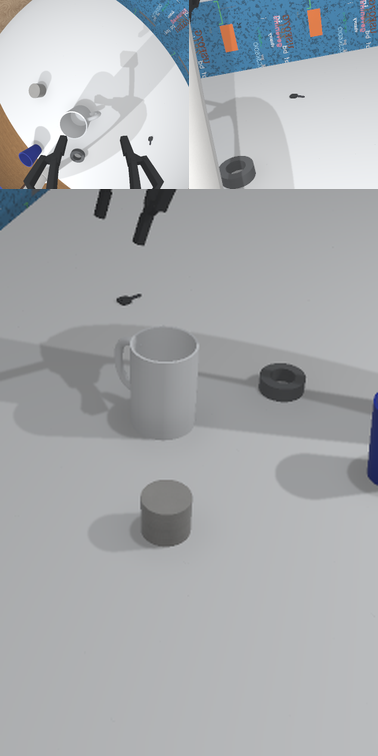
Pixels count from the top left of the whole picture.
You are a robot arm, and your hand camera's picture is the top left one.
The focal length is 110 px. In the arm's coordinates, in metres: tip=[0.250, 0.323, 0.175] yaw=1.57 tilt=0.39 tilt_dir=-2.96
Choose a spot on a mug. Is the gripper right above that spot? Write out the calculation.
Mug: at (76, 122)
Where the gripper would land: (97, 116)
Error right in the image ≈ -0.076 m
Error up in the image ≈ -0.045 m
Image right, in the arm's axes = (cos(yaw), sin(yaw)) = (cos(1.57), sin(1.57)) = (0.001, 1.000)
Image up, in the arm's axes = (-sin(yaw), cos(yaw)) = (-1.000, 0.001)
Move = error right × image right + error up × image up = -0.076 × (0.001, 1.000) + (-0.045) × (-1.000, 0.001) = (0.045, -0.076) m
New position = tip + move = (0.250, 0.323) + (0.045, -0.076) = (0.295, 0.247) m
Distance to move = √(0.045² + (-0.076)²) = 0.088 m
Lined up (within 0.02 m)? 0.088 ≥ 0.02, so no
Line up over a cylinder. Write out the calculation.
Cylinder: at (37, 90)
Where the gripper would land: (97, 116)
Error right in the image ≈ -0.204 m
Error up in the image ≈ 0.065 m
Image right, in the arm's axes = (cos(yaw), sin(yaw)) = (cos(1.57), sin(1.57)) = (0.001, 1.000)
Image up, in the arm's axes = (-sin(yaw), cos(yaw)) = (-1.000, 0.001)
Move = error right × image right + error up × image up = -0.204 × (0.001, 1.000) + 0.065 × (-1.000, 0.001) = (-0.065, -0.204) m
New position = tip + move = (0.250, 0.323) + (-0.065, -0.204) = (0.185, 0.119) m
Distance to move = √((-0.065)² + (-0.204)²) = 0.214 m
Lined up before the move (within 0.02 m)? 0.214 ≥ 0.02, so no
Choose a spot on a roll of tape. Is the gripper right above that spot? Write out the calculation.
Roll of tape: at (76, 158)
Where the gripper would land: (97, 116)
Error right in the image ≈ -0.083 m
Error up in the image ≈ -0.197 m
Image right, in the arm's axes = (cos(yaw), sin(yaw)) = (cos(1.57), sin(1.57)) = (0.001, 1.000)
Image up, in the arm's axes = (-sin(yaw), cos(yaw)) = (-1.000, 0.001)
Move = error right × image right + error up × image up = -0.083 × (0.001, 1.000) + (-0.197) × (-1.000, 0.001) = (0.197, -0.083) m
New position = tip + move = (0.250, 0.323) + (0.197, -0.083) = (0.447, 0.240) m
Distance to move = √(0.197² + (-0.083)²) = 0.214 m
Lined up (within 0.02 m)? 0.214 ≥ 0.02, so no
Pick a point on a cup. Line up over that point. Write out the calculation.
Cup: at (31, 154)
Where the gripper would land: (97, 116)
Error right in the image ≈ -0.244 m
Error up in the image ≈ -0.166 m
Image right, in the arm's axes = (cos(yaw), sin(yaw)) = (cos(1.57), sin(1.57)) = (0.001, 1.000)
Image up, in the arm's axes = (-sin(yaw), cos(yaw)) = (-1.000, 0.001)
Move = error right × image right + error up × image up = -0.244 × (0.001, 1.000) + (-0.166) × (-1.000, 0.001) = (0.166, -0.244) m
New position = tip + move = (0.250, 0.323) + (0.166, -0.244) = (0.416, 0.079) m
Distance to move = √(0.166² + (-0.244)²) = 0.295 m
Lined up before the move (within 0.02 m)? 0.295 ≥ 0.02, so no
